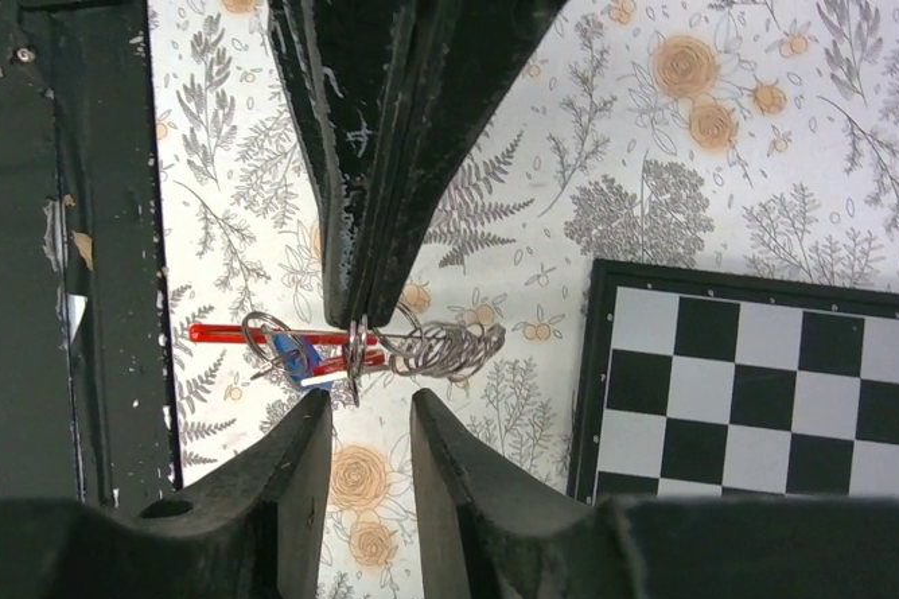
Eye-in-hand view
Q: Give the lateral move that would center the gripper on the chessboard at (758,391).
A: Right: 222 mm
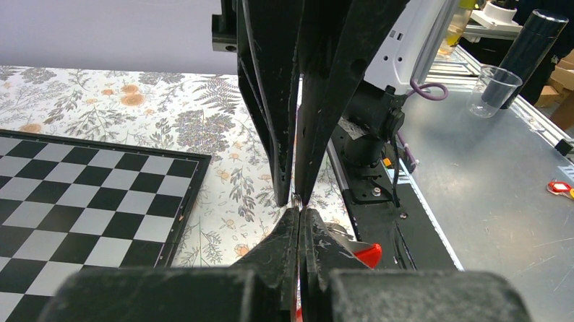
Q: Give the lateral move that would center the gripper on the chessboard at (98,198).
A: Left: 261 mm
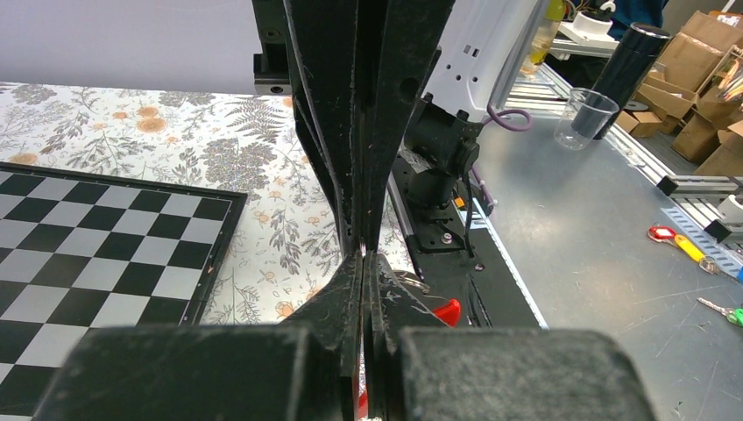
Q: Give the lateral move that would center the gripper on the chessboard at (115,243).
A: Left: 265 mm
